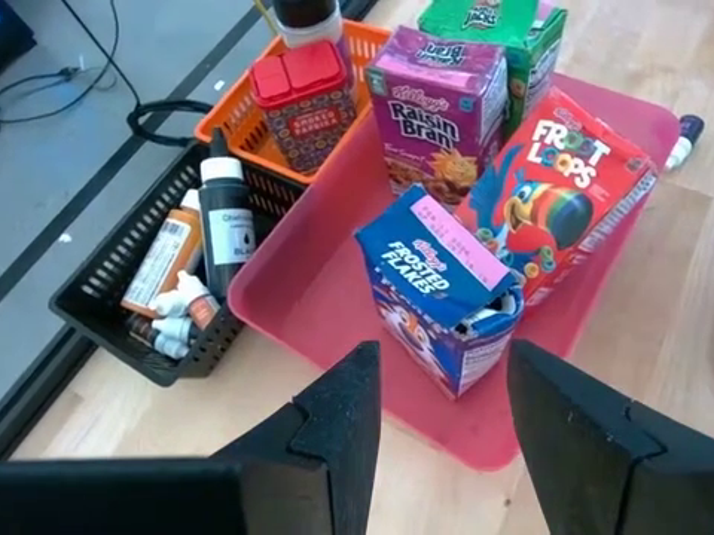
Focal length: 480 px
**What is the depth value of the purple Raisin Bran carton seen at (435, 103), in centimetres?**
26.6

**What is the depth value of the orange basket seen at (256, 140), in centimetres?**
41.0

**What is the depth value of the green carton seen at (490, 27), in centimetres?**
27.3

